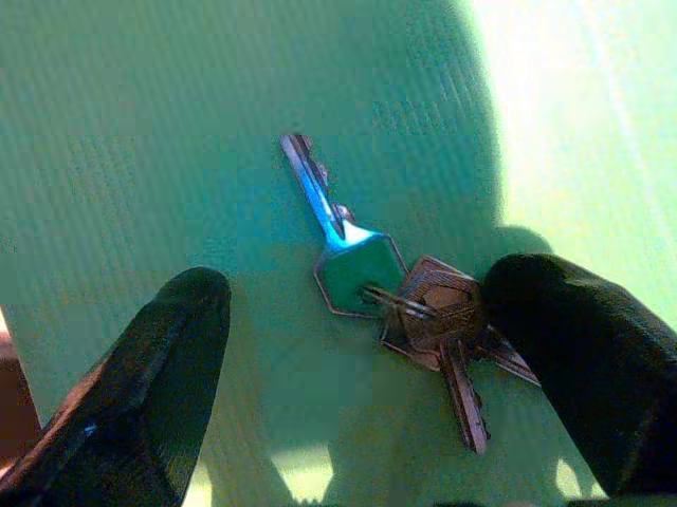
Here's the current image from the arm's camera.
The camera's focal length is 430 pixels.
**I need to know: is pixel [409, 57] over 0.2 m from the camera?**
no

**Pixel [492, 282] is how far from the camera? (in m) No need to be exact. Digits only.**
0.10

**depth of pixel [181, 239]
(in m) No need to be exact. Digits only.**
0.11

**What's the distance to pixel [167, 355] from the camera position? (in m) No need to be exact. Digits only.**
0.06

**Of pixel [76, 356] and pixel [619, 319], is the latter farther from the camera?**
no

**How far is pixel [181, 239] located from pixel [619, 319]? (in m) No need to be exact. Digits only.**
0.09

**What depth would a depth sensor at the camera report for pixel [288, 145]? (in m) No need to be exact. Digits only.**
0.10

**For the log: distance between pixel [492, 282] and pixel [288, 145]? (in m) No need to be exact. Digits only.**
0.06

